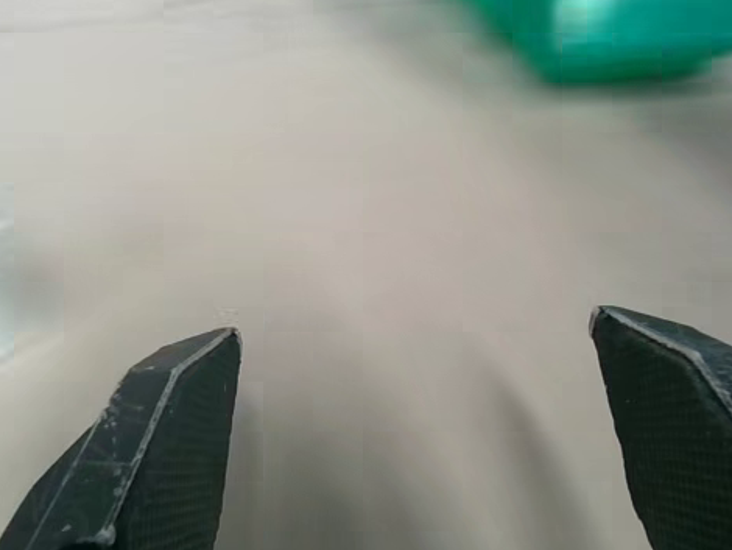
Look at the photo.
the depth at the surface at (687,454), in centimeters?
Around 7.2 cm
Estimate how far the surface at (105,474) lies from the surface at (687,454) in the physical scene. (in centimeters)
Around 6.5 cm
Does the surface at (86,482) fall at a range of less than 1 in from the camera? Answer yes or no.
No
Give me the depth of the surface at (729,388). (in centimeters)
Around 6.8 cm
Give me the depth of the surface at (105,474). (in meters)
Around 0.060 m
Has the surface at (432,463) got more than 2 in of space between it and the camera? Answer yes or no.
Yes
